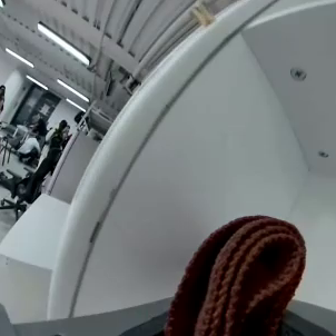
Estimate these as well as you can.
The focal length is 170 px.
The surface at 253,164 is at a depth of 157 mm.
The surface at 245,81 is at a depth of 141 mm.
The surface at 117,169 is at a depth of 110 mm.
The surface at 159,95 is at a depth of 116 mm.
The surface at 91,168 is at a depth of 110 mm.
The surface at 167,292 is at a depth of 129 mm.
